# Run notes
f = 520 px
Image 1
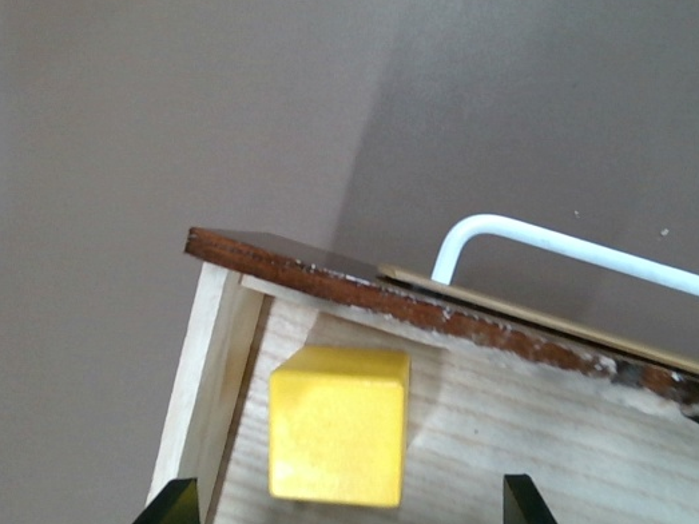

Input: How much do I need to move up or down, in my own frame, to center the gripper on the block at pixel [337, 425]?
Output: To bring the jaws onto the block at pixel [337, 425] vertically in the wrist view, the gripper should travel 1.0 centimeters up.
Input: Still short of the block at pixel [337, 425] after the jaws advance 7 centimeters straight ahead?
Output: No
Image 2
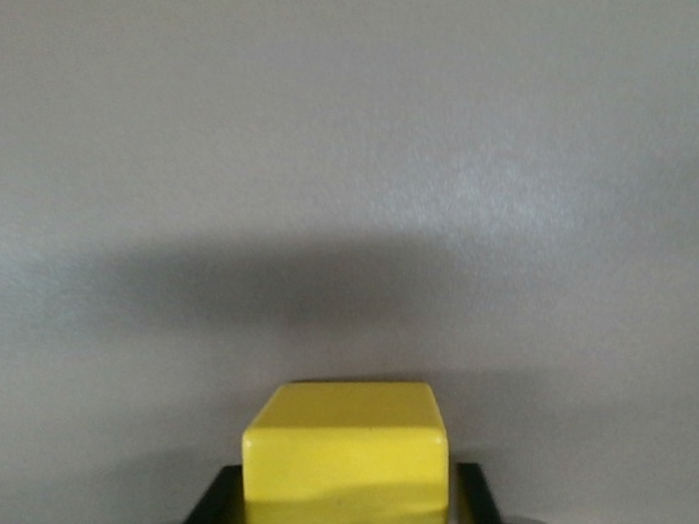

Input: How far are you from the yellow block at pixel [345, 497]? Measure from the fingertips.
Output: Distance from the claw tips to the yellow block at pixel [345, 497] is estimated at 4.2 centimeters.
